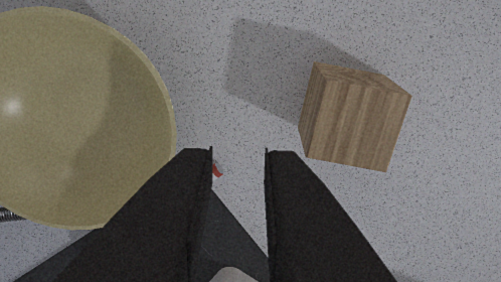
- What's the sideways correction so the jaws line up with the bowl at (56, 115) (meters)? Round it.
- The lateral offset of the bowl from the gripper fingertips is 0.14 m left.
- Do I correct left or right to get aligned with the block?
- Relative to the gripper, the block is on the right.
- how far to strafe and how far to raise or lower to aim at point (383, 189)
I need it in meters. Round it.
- The alignment correction needed for point (383, 189) in the end effector's frame is 0.11 m right and 0.11 m down.
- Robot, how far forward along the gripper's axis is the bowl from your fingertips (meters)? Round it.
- Projected onto the approach axis, the distance from the fingertips to the bowl comes to 0.16 m.
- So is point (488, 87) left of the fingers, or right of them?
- To bring the tool in line with point (488, 87), nudge it right.
